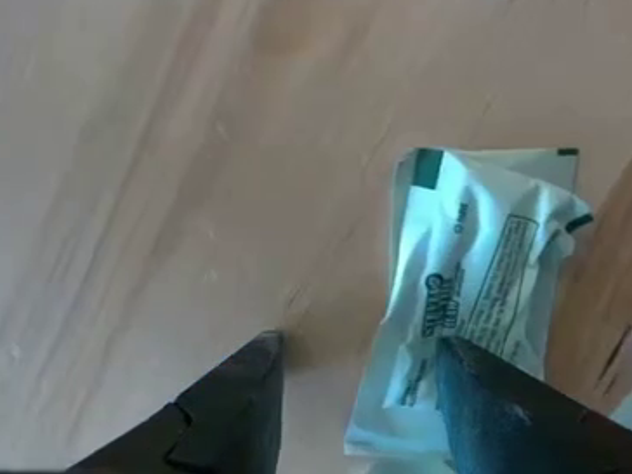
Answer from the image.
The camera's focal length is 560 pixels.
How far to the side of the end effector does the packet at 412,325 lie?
right by 0.6 centimetres
